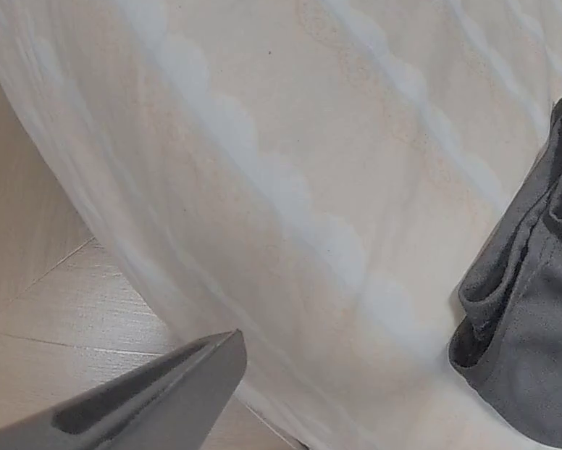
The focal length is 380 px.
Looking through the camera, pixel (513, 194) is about 16.1cm away.
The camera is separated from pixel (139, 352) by 49.5cm.
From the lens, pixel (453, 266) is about 14.3cm away.
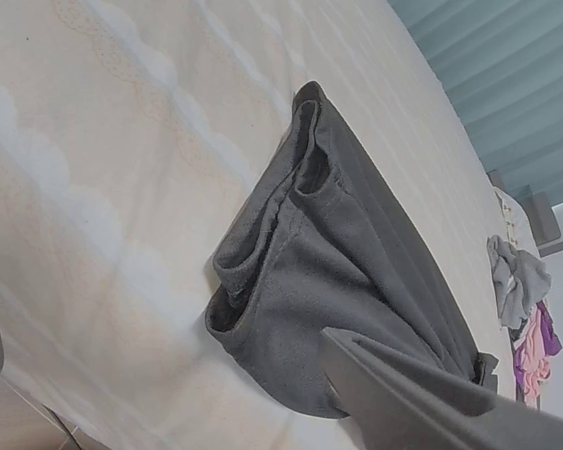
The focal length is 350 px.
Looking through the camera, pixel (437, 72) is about 159.3cm away.
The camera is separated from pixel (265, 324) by 15.3cm.
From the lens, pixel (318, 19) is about 35.8cm away.
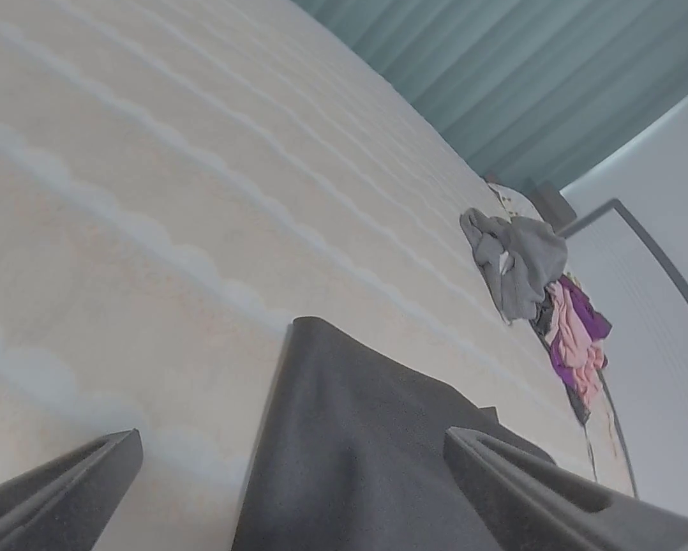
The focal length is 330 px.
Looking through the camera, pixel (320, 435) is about 13.1cm away.
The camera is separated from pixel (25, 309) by 8.2cm.
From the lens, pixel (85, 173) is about 12.2cm away.
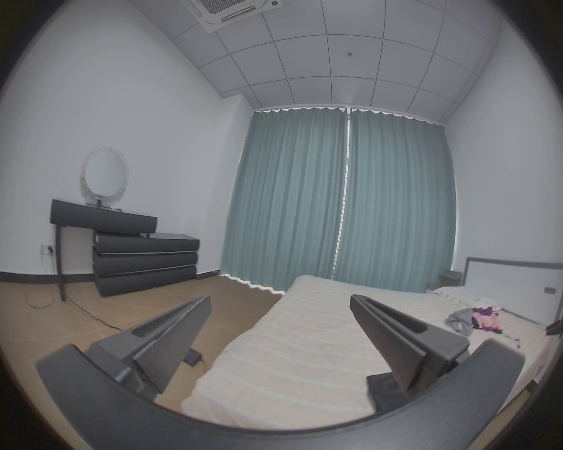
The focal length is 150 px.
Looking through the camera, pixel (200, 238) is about 184.1cm away.
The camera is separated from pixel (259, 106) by 226.7cm.
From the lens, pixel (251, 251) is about 212.6cm away.
